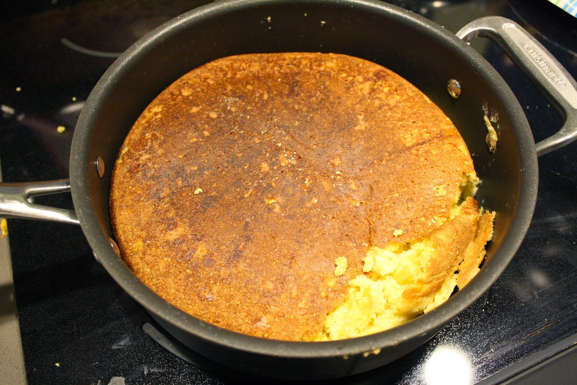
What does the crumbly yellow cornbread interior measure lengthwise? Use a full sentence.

Measured along its longest side, the crumbly yellow cornbread interior is about 0.137 m.

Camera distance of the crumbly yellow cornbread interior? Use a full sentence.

From where the picture was taken, the crumbly yellow cornbread interior is about 0.399 m away.

